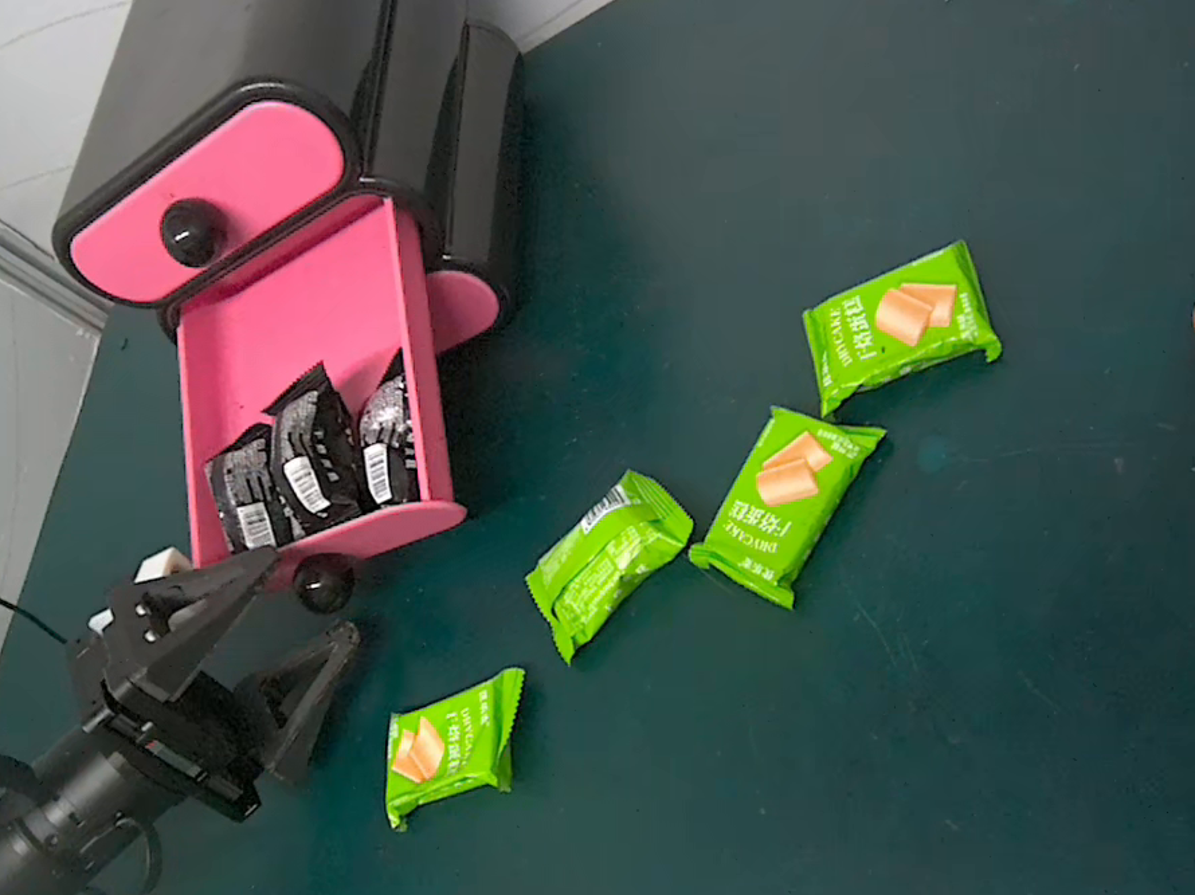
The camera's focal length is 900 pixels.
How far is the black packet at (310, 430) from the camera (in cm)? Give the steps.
Physical size ≈ 7.6 cm
Opposite edges: (303, 376), (324, 527)
Size in pixels = √((324 - 303)² + (527 - 376)²) = 152 px
Depth = focal length · physical size / size in pixels = 900 · 7.6 / 152 = 45.0 cm
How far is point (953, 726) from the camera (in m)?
0.320
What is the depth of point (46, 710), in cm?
68.0
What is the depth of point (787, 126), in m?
0.480
